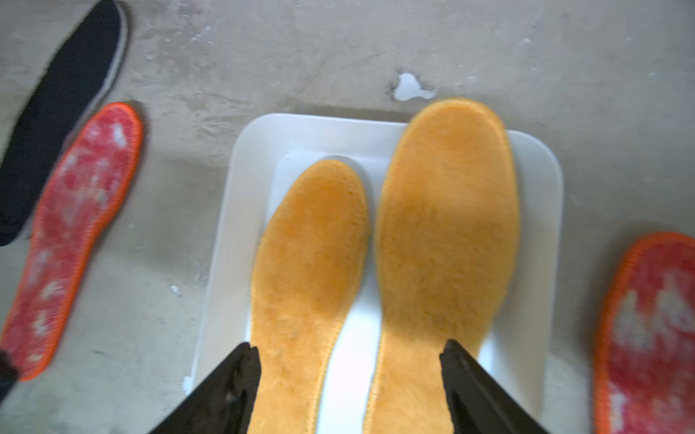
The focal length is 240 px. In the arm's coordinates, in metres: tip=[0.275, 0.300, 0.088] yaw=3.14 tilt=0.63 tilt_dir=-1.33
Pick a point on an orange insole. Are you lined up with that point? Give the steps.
Orange insole: pixel (80, 201)
Spot straight below the gripper: (366, 312)
Offset right in the picture ~ -0.251 m
Offset up in the picture ~ 0.079 m
Picture right, in the arm's axes = (cos(yaw), sin(yaw)) = (cos(3.14), sin(3.14)) = (-1.000, 0.002)
Picture up, in the arm's axes = (-sin(yaw), cos(yaw)) = (-0.002, -1.000)
Move = offset right * picture right + offset up * picture up = -0.251 * (-1.000, 0.002) + 0.079 * (-0.002, -1.000) = (0.251, -0.080) m
Target = tip + move = (0.275, 0.300) + (0.251, -0.080) = (0.526, 0.220) m
Length of the move = sqrt(0.251**2 + (-0.080)**2) = 0.263 m
Lined up (within 0.02 m)? 0.263 >= 0.02, so no
